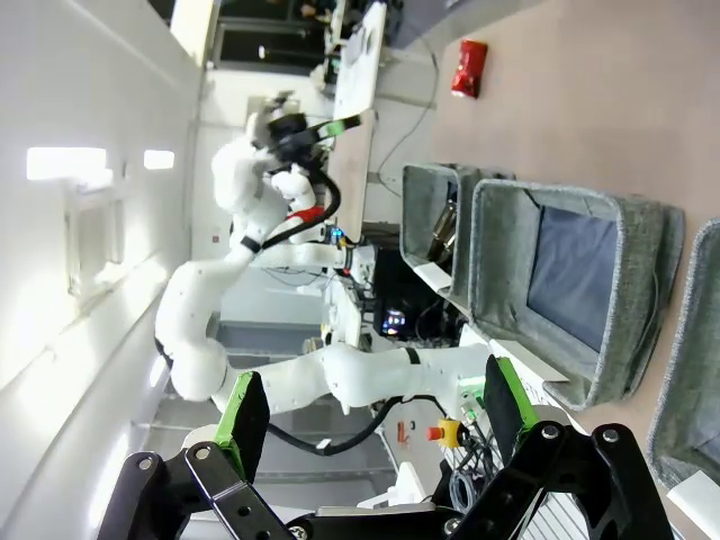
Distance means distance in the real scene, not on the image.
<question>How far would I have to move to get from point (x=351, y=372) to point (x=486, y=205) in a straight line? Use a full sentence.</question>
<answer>The real-world distance between point (x=351, y=372) and point (x=486, y=205) is approximately 0.426 m.</answer>
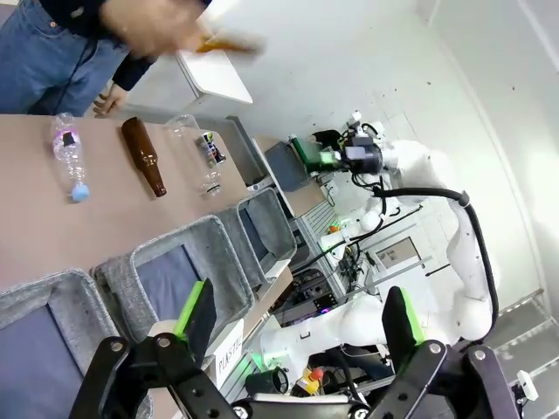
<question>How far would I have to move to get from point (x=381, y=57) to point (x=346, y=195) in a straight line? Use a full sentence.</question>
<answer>The real-world distance between point (x=381, y=57) and point (x=346, y=195) is approximately 1.341 m.</answer>
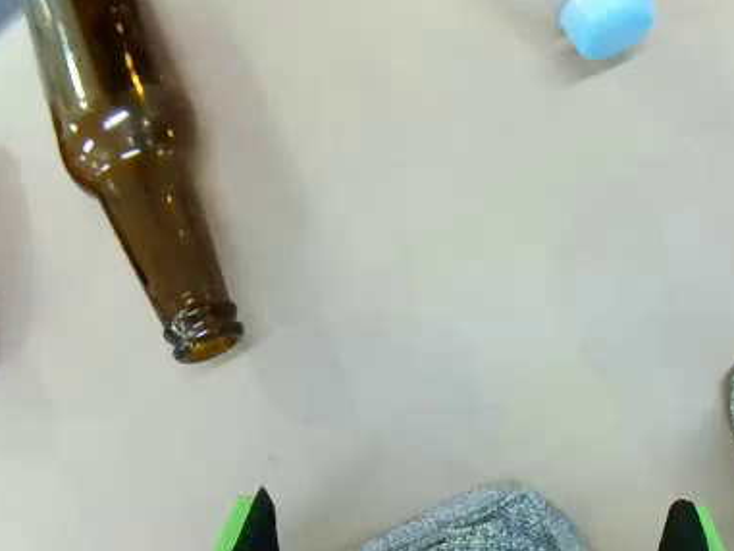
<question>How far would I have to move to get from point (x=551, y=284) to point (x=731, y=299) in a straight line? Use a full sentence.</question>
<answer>The real-world distance between point (x=551, y=284) and point (x=731, y=299) is approximately 0.065 m.</answer>
